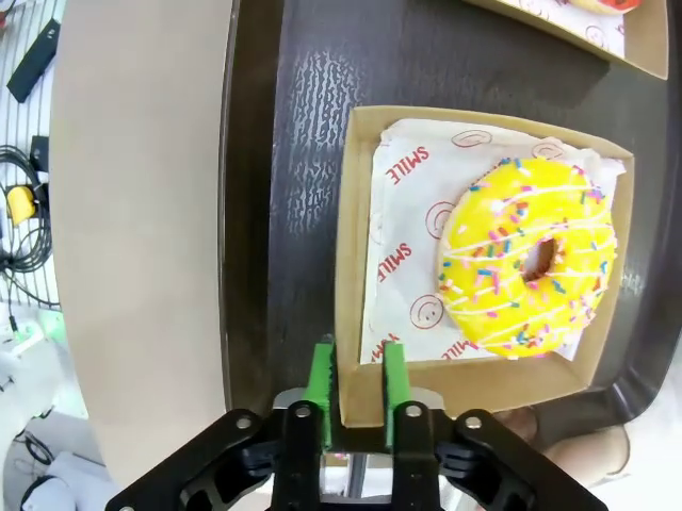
Prompt: Determine whether point column 112, row 355 is located at a distance greater than 30 centimetres from the camera.
Response: Yes

Prompt: depth from camera for point column 122, row 250
Response: Around 40.0 centimetres

Prompt: Depth to point column 221, row 77, please.
Response: Around 35.6 centimetres

